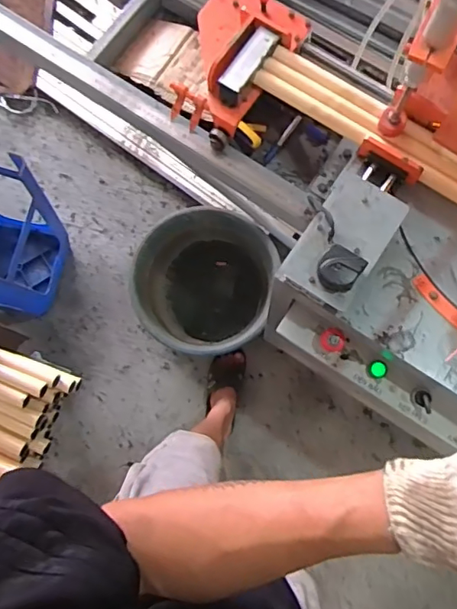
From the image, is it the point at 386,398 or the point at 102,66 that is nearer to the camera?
the point at 386,398

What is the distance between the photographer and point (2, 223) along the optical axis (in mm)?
1586

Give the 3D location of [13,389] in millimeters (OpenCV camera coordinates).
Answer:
(-417, 165, 1031)

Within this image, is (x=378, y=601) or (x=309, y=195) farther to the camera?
(x=378, y=601)

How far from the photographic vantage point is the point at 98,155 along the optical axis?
1709 mm

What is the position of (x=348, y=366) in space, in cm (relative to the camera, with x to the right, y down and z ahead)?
(20.4, 10.5, 87.7)

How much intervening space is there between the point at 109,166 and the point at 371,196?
3.673 ft

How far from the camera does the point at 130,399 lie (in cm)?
151.9

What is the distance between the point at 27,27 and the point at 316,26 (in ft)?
3.43

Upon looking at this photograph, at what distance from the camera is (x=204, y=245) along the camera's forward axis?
1541mm

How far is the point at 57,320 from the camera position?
1583 mm

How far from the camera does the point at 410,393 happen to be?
85.3 cm

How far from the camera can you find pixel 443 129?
658 mm

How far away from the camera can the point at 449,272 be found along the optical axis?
812 mm

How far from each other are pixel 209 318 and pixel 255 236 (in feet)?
0.93

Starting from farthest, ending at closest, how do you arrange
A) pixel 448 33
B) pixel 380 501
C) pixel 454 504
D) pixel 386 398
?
pixel 386 398 → pixel 448 33 → pixel 380 501 → pixel 454 504

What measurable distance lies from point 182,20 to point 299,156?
402 millimetres

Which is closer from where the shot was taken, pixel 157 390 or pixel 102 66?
pixel 102 66

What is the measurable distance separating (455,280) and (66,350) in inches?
44.63

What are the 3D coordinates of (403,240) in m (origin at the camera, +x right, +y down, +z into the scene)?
(0.279, -0.103, 0.823)

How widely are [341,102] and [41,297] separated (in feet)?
3.52

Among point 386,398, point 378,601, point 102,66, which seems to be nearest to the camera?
point 386,398

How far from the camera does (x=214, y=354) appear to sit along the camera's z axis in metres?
1.50
